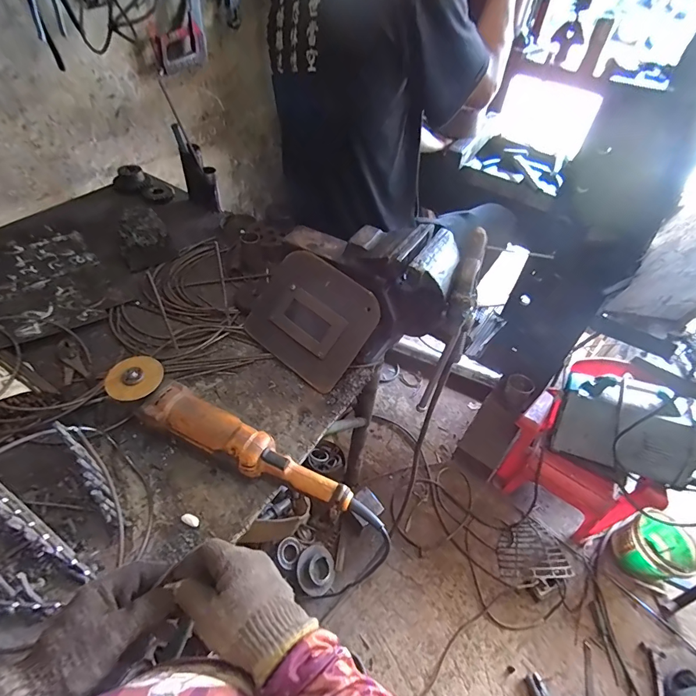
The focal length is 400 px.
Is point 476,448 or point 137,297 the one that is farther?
point 476,448

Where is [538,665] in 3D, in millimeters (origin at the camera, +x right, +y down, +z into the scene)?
(542, 906, 1143)

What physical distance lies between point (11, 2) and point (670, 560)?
7.549 ft

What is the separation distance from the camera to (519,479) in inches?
56.05

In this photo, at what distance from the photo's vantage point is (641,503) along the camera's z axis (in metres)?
1.250

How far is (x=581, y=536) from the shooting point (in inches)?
53.67

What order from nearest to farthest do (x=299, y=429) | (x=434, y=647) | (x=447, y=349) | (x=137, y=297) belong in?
(x=299, y=429) < (x=447, y=349) < (x=137, y=297) < (x=434, y=647)

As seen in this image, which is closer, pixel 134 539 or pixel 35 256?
pixel 134 539

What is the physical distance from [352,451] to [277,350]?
660 mm

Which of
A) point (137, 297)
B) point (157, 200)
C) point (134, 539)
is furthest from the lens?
point (157, 200)

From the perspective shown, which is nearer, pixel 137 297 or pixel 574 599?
pixel 137 297

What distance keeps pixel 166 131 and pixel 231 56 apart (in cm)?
38.0

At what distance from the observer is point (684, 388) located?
1.215 metres

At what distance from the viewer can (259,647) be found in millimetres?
342

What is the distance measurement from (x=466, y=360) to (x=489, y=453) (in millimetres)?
479

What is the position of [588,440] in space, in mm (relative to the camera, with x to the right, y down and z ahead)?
(768, 294, 1278)

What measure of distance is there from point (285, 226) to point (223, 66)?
845 mm

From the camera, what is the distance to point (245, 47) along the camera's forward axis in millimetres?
1336

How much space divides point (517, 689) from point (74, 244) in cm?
160.3

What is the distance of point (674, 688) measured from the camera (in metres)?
1.112

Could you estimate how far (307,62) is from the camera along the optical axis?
679 millimetres

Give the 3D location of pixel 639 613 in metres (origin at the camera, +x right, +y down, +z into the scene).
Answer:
(0.913, 0.831, 1.255)

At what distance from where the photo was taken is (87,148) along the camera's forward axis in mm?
1035
